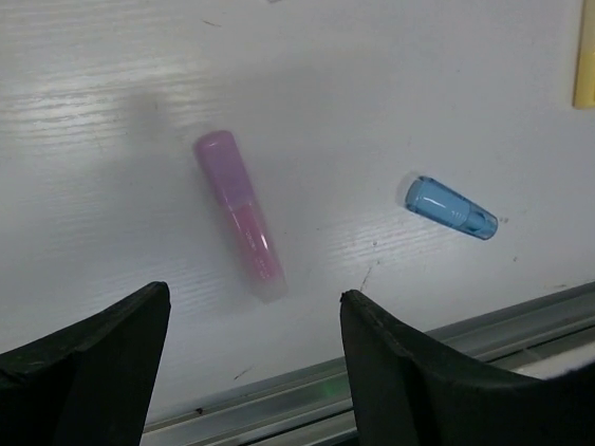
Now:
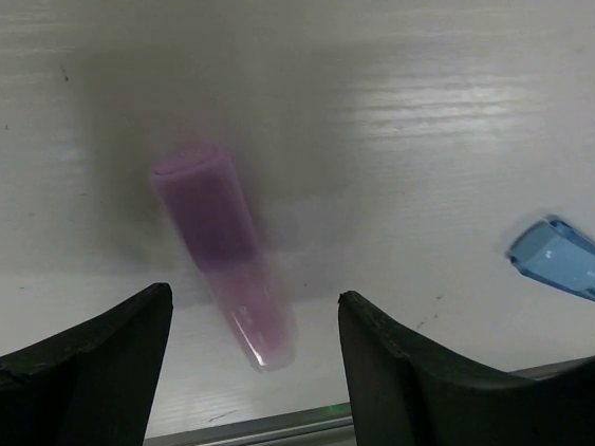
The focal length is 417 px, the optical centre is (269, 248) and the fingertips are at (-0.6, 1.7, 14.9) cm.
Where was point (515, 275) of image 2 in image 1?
[414, 215]
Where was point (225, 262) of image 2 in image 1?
[235, 198]
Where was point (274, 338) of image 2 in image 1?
[271, 266]
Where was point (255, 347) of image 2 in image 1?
[259, 271]
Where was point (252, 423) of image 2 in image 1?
[267, 386]
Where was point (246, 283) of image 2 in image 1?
[250, 212]
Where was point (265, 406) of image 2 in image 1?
[275, 360]
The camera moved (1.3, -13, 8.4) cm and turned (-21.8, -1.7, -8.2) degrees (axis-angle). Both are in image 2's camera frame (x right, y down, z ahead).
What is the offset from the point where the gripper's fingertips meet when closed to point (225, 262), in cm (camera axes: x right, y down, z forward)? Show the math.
In image 1: (235, 198)
Lens distortion: small
With the camera's turn undone = (235, 198) rotated by (21.8, 1.7, 8.2) degrees = (265, 17)
Disparity in y = 17 - 262 = -245 px
Pixels from centre = 17 - 248 = -231 px
Depth = (focal length × move down - pixels from centre × move ahead) / disparity = (417 × (-13) - (-231) × 8.4) / (-245) = (-5421 - (-1940.4)) / (-245) = -3480.6 / (-245) = 14.2 cm
Right of the camera = (x - centre x) × depth / focal length = (225 - 269) × 14.2 / 417 = -1.5 cm
Down from the camera = (y - centre y) × depth / focal length = (262 - 248) × 14.2 / 417 = 0.5 cm
From the fingertips = (right, down, depth) - fingertips = (-1.5, 0.5, 14.2) - (-0.6, 1.7, 14.9) = (-0.9, -1.2, -0.7) cm
Is that point where the fingertips would close? maybe
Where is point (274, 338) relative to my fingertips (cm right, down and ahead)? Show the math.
In image 1: (271, 266)
Lens distortion: small
With the camera's turn undone = (271, 266) rotated by (21.8, 1.7, 8.2) degrees = (293, 103)
Disparity in y = 103 - 338 = -235 px
Pixels from centre = 103 - 248 = -145 px
Depth = (focal length × move down - pixels from centre × move ahead) / disparity = (417 × (-13) - (-145) × 8.4) / (-235) = (-5421 - (-1218)) / (-235) = -4203 / (-235) = 17.9 cm
Right of the camera = (x - centre x) × depth / focal length = (274 - 269) × 17.9 / 417 = 0.2 cm
Down from the camera = (y - centre y) × depth / focal length = (338 - 248) × 17.9 / 417 = 3.9 cm
From the fingertips = (right, down, depth) - fingertips = (0.2, 3.9, 17.9) - (-0.6, 1.7, 14.9) = (0.8, 2.2, 3.0) cm
Is that point where the fingertips would close? no
